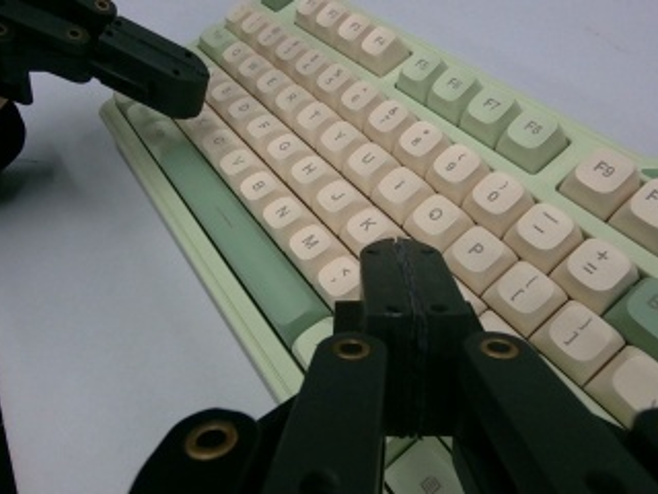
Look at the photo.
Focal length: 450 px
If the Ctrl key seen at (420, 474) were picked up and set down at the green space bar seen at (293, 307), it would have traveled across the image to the left.
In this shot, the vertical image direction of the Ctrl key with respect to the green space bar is down.
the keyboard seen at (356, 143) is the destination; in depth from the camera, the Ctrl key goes farther
